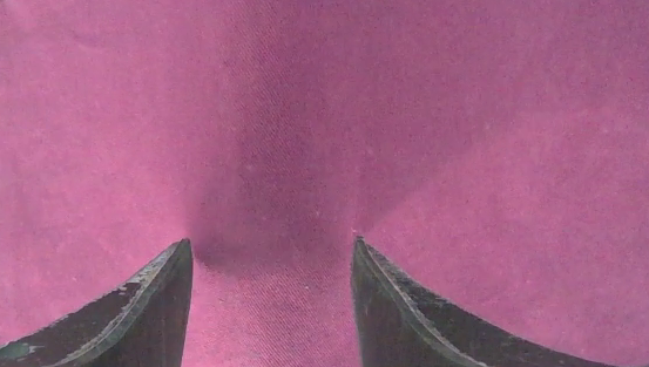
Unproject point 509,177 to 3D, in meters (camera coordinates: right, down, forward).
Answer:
(0.069, -0.002, 0.199)

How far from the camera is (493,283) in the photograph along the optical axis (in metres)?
0.20

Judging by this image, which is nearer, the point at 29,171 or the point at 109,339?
the point at 109,339

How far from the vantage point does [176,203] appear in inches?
7.77

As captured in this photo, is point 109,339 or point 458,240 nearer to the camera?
point 109,339

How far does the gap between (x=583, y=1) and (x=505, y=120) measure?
49 millimetres

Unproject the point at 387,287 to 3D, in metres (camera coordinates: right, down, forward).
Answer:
(0.013, 0.022, 0.106)

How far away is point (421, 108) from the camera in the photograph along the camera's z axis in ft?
0.64

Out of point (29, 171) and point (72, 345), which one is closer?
point (72, 345)

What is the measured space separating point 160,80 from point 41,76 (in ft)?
0.16

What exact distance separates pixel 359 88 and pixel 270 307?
94 mm

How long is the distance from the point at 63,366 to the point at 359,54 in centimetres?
15.5

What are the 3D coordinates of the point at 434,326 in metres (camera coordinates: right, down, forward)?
(0.018, 0.024, 0.086)

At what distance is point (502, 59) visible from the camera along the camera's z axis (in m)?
0.19

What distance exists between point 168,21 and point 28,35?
57 millimetres

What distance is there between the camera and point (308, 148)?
19.2 cm

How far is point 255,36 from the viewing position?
0.19m

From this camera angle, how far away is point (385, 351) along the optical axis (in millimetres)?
107

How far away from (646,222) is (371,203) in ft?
0.34

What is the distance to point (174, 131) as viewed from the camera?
19.6 centimetres

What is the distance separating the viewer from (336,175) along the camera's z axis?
19.5 cm
